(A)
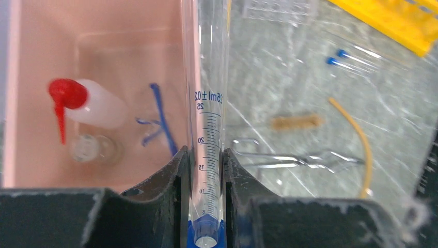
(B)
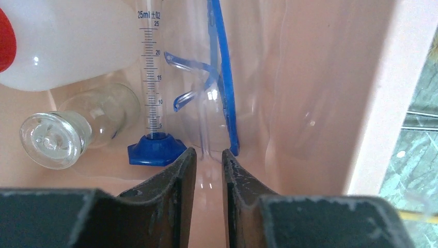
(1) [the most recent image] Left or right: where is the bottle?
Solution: Left
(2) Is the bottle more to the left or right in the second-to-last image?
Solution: Left
